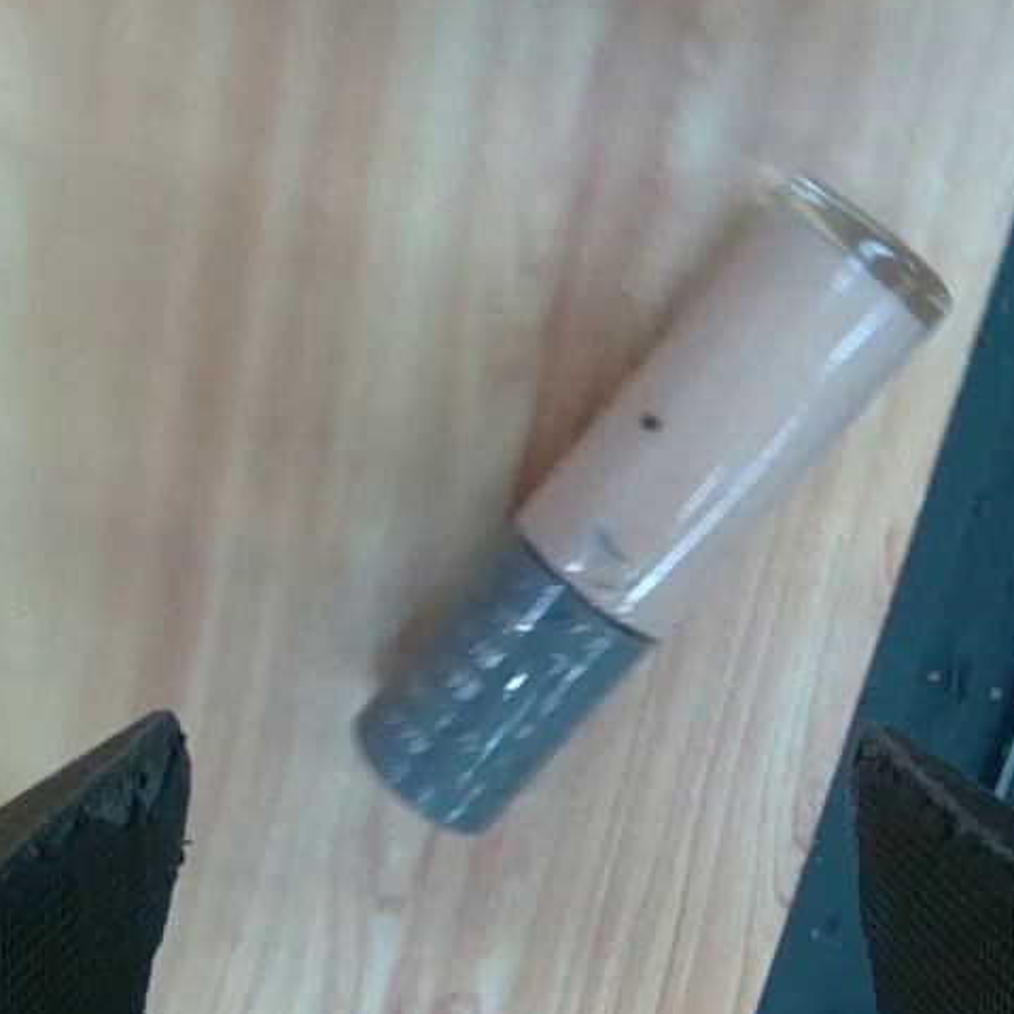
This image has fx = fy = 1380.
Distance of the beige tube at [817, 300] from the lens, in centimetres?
21.3 centimetres
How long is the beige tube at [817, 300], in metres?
0.075 metres
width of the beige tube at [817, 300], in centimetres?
3.1 centimetres
